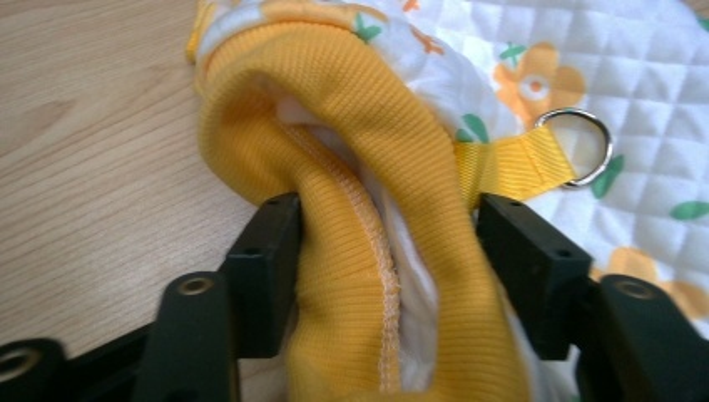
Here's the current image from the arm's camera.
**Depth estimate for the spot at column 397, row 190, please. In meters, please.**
Somewhere near 0.076 m.

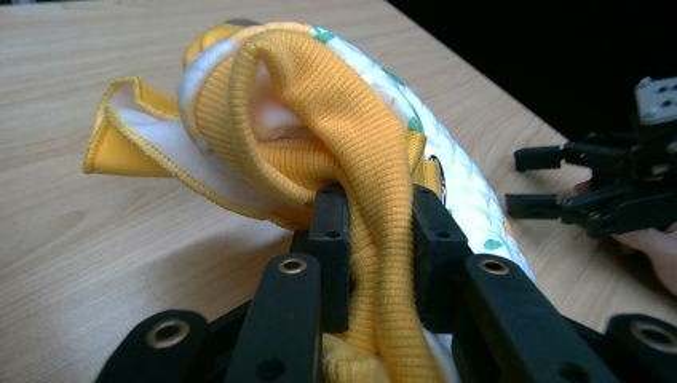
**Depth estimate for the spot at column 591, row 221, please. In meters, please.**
Somewhere near 0.254 m.

